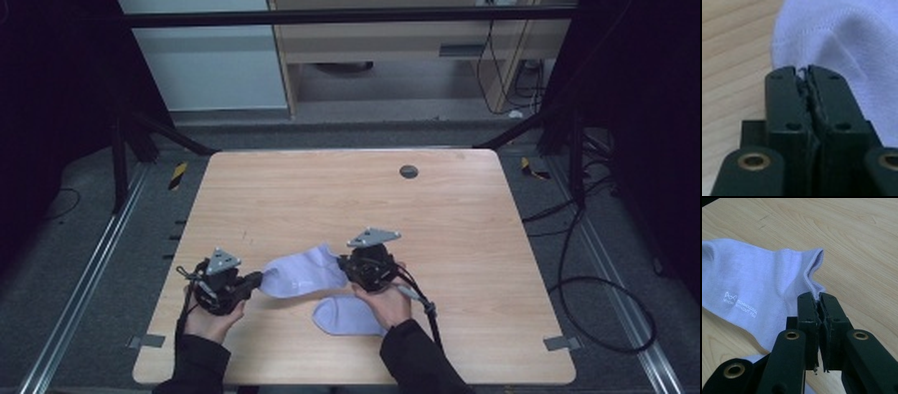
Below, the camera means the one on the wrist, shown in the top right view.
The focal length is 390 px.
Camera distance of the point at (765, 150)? 8 cm
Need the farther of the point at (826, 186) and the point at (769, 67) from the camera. The point at (769, 67)
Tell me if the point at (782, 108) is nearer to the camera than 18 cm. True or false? True
